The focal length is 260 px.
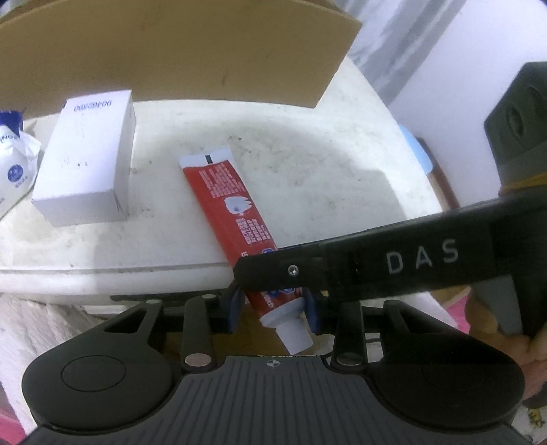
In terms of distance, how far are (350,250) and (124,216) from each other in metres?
0.130

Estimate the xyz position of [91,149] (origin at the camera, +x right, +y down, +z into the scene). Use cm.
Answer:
(-10.6, -4.4, 11.3)

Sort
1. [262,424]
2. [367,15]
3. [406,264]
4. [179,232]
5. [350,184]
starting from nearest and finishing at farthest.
[262,424]
[406,264]
[179,232]
[350,184]
[367,15]

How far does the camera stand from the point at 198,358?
0.202 ft

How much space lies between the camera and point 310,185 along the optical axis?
7.74 inches

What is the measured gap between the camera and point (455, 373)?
0.047 m

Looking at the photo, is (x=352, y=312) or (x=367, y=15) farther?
(x=367, y=15)

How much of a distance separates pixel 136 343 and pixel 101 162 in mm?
102

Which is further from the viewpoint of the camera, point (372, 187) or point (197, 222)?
point (372, 187)

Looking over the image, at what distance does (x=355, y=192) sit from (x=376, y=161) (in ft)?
0.192

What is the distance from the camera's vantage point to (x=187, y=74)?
184 millimetres

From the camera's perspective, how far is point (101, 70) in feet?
0.495

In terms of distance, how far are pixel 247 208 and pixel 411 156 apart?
23.0 centimetres

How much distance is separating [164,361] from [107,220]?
0.114 metres

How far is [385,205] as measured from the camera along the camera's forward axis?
8.46 inches

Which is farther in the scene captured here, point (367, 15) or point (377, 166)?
point (367, 15)

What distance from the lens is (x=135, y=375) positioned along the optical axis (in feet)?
0.155

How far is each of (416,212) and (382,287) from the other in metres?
0.196

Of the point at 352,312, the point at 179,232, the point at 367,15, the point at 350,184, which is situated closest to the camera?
the point at 352,312

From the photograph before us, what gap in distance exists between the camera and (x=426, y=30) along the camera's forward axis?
1.764ft

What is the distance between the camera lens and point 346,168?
0.219m

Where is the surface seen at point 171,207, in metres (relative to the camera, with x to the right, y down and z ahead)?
(-0.068, -0.013, 0.153)

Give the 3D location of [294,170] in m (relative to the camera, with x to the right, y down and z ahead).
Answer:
(0.012, -0.045, 0.198)
